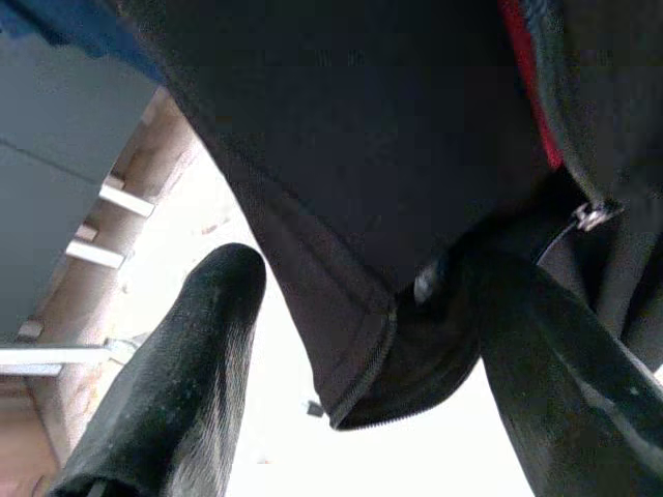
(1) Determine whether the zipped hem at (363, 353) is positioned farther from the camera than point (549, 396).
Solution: yes
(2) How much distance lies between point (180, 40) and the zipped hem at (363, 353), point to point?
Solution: approximately 77 millimeters
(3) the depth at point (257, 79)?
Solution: approximately 83 millimeters
